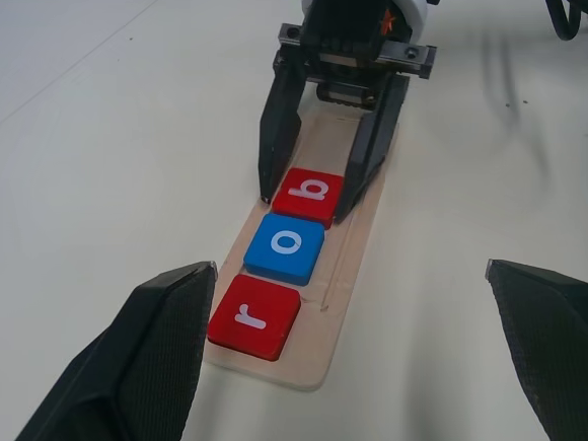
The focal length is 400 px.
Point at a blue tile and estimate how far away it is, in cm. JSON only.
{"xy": [285, 246], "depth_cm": 19.0}
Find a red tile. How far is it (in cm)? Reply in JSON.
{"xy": [253, 317], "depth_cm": 17.1}
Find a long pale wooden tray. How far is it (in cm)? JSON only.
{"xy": [325, 139], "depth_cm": 23.7}
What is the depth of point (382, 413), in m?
0.155
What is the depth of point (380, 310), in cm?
18.0
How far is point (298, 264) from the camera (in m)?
0.184
